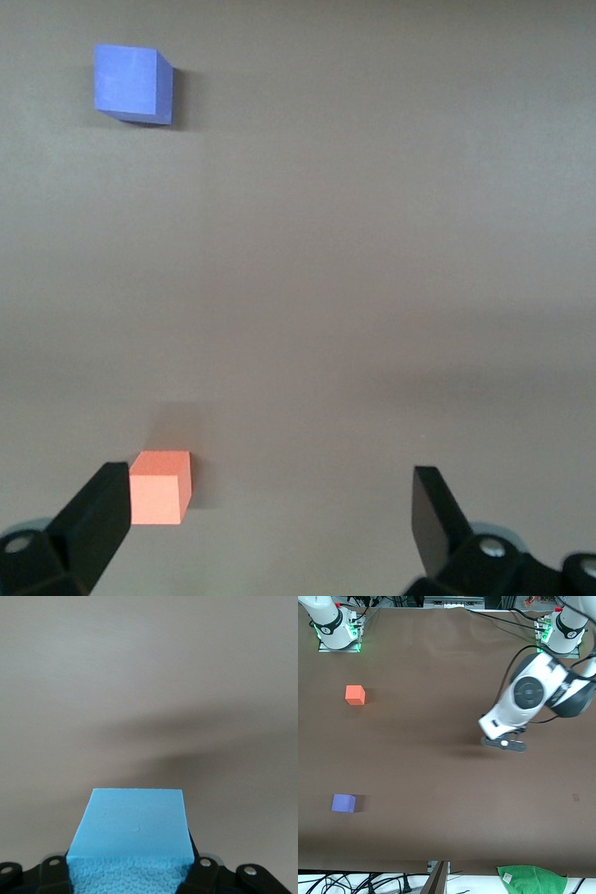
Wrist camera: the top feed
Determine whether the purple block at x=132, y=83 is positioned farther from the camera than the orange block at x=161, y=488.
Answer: Nope
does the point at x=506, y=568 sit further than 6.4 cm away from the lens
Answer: Yep
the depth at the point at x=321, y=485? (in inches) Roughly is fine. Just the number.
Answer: 24
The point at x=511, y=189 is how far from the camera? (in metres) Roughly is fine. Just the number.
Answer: 0.54
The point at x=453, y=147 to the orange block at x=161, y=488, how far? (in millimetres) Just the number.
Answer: 508
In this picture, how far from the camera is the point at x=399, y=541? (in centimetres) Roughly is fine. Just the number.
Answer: 63
